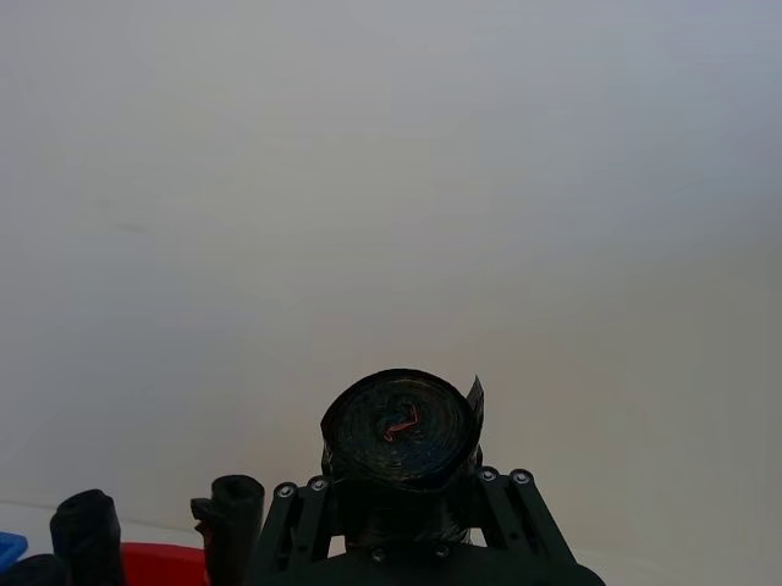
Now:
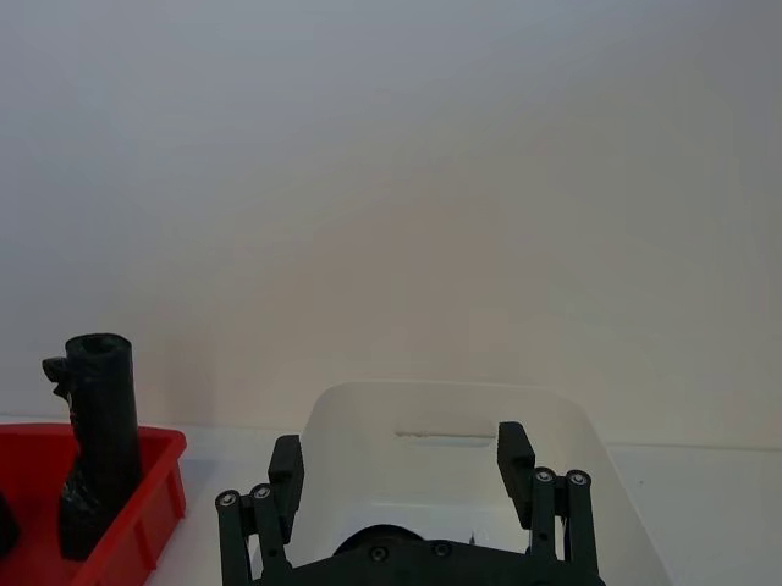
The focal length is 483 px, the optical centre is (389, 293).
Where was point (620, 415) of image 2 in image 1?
out of view
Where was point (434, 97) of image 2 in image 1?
[541, 283]
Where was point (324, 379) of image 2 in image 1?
hidden
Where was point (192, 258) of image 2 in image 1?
[308, 397]
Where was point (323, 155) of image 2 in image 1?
[436, 322]
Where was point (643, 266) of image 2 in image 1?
[739, 447]
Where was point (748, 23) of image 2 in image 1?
out of view
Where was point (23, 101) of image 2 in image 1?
[191, 260]
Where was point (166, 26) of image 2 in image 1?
[316, 212]
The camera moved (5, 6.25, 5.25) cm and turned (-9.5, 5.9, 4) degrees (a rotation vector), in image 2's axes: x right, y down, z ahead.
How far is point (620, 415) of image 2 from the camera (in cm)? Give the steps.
Match in image 1: out of view, so can't triangulate
Estimated depth ≈ 45.5 cm
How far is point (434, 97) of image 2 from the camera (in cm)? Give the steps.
Match in image 1: (541, 283)
Lens distortion: small
Corrected for the turn = (541, 283) rotated by (9.5, -5.9, -4) degrees = (486, 194)
Shift in y = 194 − 97 = 97 px
Pixels from centre = 194 − 293 = -99 px
Depth = (focal length × move down − pixels from centre × move ahead) / shift = (483 × 6.25 − (-99) × 5.25) / 97 = (3018.75 − (-519.75)) / 97 = 3538.5 / 97 = 36.5 cm
